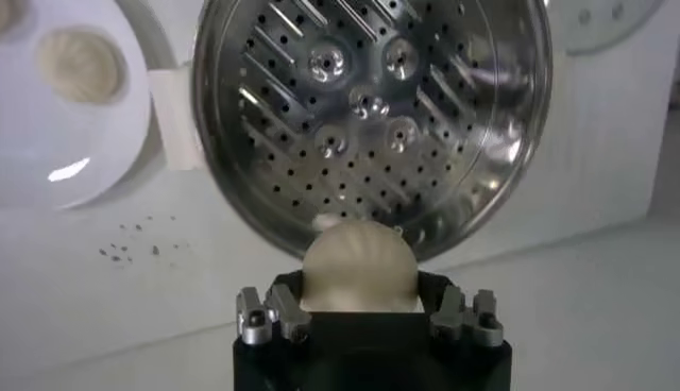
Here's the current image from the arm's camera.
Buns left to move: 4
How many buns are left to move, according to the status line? 4 buns
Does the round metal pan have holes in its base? Yes, the metal pan's base is dotted with small holes.
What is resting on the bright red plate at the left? The plate is white, with pale buns on it.
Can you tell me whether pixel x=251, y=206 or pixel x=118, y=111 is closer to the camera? Between pixel x=251, y=206 and pixel x=118, y=111, the one that comes first in depth is pixel x=251, y=206.
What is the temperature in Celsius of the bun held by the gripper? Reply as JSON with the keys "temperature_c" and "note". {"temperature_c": null, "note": "The photo can't show the bun's temperature."}
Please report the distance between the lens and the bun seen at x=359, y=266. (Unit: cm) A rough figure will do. Looking through the camera, the bun seen at x=359, y=266 is about 22 cm away.
